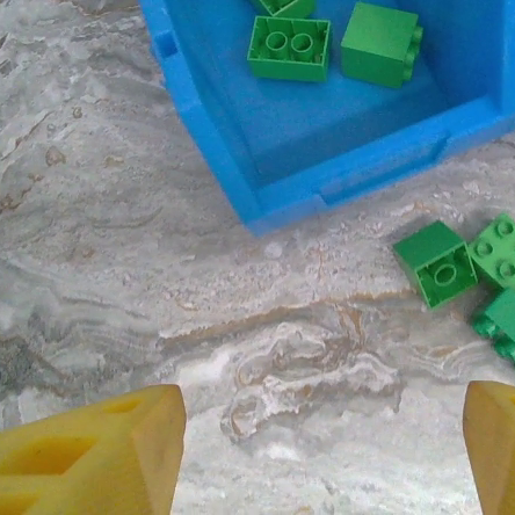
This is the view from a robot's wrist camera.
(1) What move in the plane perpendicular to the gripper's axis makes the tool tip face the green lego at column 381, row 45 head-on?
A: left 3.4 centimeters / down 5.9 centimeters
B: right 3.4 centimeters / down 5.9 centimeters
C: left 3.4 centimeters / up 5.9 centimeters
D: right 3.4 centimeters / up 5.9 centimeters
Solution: D: right 3.4 centimeters / up 5.9 centimeters
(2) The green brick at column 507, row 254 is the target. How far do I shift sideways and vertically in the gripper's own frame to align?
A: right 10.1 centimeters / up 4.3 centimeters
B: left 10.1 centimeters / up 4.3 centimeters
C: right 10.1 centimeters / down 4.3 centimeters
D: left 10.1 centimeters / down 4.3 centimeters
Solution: C: right 10.1 centimeters / down 4.3 centimeters
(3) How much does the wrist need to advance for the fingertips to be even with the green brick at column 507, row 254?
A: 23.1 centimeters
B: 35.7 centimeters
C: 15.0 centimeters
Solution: C: 15.0 centimeters
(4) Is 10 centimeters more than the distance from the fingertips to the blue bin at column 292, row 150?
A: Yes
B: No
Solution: B: No
